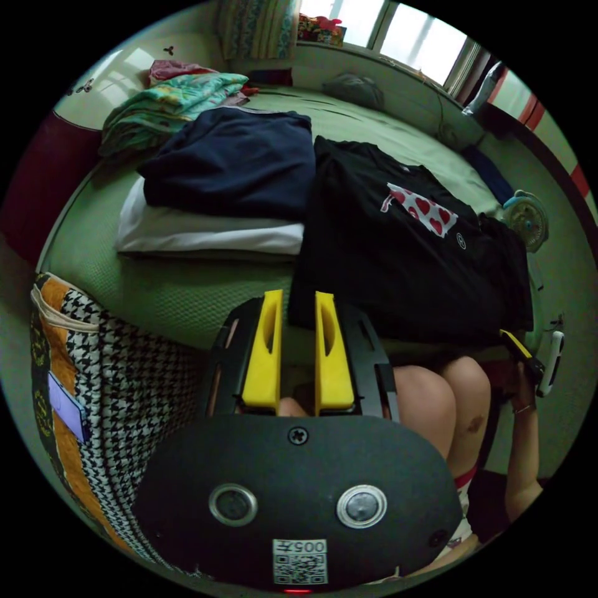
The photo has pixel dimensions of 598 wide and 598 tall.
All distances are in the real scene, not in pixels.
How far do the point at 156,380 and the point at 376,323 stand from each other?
2.034 ft

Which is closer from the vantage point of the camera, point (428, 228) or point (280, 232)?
point (280, 232)

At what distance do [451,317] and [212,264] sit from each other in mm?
503

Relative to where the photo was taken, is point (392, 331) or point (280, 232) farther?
point (392, 331)

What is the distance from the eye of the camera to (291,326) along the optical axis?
0.28 m

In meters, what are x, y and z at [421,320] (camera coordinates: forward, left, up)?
(0.307, -0.244, -0.034)

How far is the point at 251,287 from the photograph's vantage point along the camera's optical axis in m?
0.28

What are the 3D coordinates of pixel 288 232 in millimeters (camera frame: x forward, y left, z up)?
(260, 20, 112)

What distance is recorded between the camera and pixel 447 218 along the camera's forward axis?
35.3 cm

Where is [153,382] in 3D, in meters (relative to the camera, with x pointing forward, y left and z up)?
(0.383, 0.448, -0.239)

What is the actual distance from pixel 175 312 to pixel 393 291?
0.40 metres

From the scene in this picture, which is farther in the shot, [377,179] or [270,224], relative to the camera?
[377,179]

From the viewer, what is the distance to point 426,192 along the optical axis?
1.379ft

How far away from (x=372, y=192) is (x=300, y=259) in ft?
0.76

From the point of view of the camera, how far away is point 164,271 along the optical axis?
0.808ft

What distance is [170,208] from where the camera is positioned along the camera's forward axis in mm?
211

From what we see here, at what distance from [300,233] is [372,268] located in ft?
0.50

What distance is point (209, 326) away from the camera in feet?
0.88

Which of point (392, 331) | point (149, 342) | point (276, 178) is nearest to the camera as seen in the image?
point (276, 178)

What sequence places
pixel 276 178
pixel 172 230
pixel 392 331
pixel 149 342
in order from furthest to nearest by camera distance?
pixel 149 342, pixel 392 331, pixel 276 178, pixel 172 230

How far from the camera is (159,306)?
25.0cm

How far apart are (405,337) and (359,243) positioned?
205 millimetres

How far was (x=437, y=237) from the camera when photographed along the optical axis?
1.121ft
